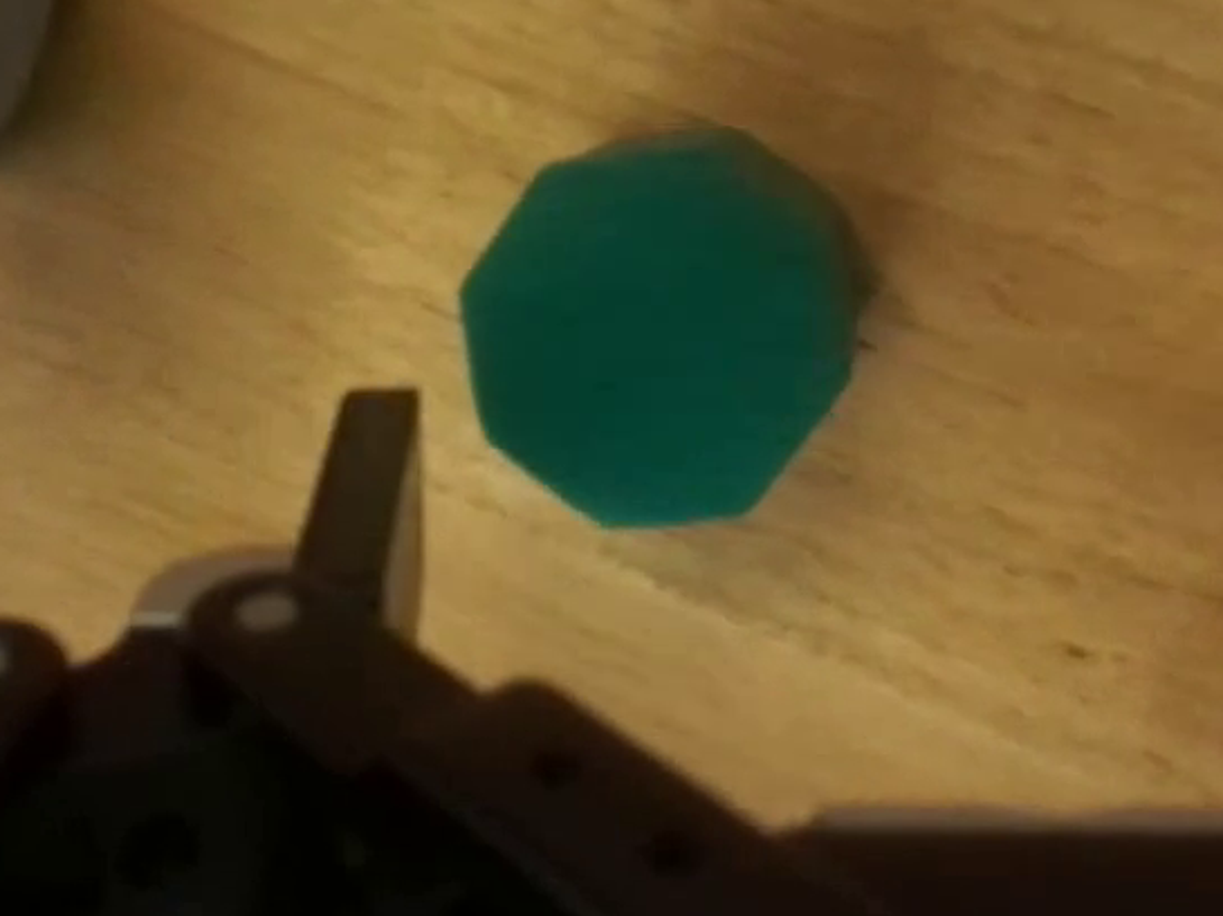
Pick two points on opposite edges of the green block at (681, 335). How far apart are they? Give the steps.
Actual span ≈ 3.7 cm
Opposite edges: (506, 219), (818, 427)
Span in the image = √((818 - 506)² + (427 - 219)²) = 375 px
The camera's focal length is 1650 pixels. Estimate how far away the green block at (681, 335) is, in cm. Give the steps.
Distance = focal length · actual span / span in the image = 1650 · 3.7 / 375 = 16.3 cm
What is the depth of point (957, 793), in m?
0.201
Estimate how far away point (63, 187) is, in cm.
21.5
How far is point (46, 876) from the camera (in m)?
0.108
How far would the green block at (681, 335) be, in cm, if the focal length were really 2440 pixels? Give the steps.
Distance = focal length · actual span / span in the image = 2440 · 3.7 / 375 = 24.1 cm
